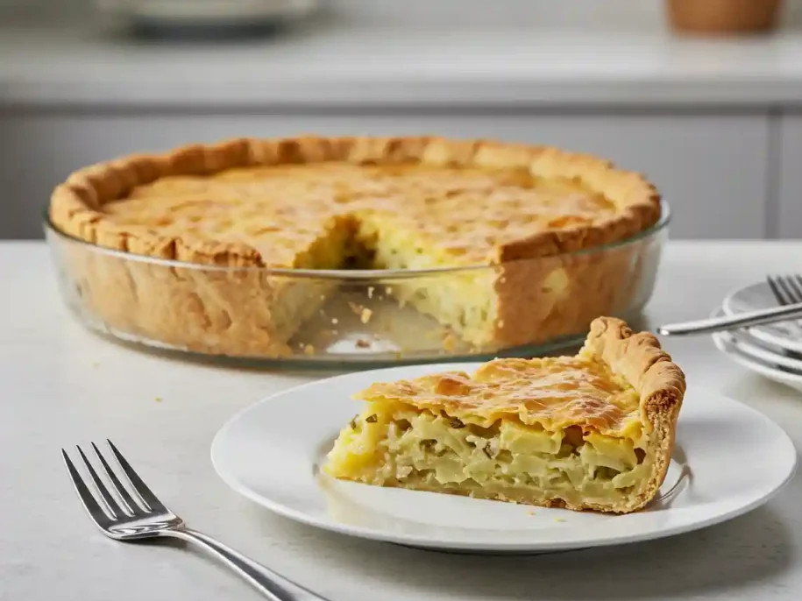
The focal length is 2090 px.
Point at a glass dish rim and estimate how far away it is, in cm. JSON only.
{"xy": [335, 271], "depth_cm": 87.7}
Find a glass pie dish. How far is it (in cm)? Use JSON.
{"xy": [353, 301], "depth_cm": 88.6}
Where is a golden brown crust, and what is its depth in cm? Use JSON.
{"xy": [260, 293], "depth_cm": 89.2}
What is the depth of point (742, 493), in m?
0.711
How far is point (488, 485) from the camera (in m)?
0.740
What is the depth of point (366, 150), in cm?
117.5
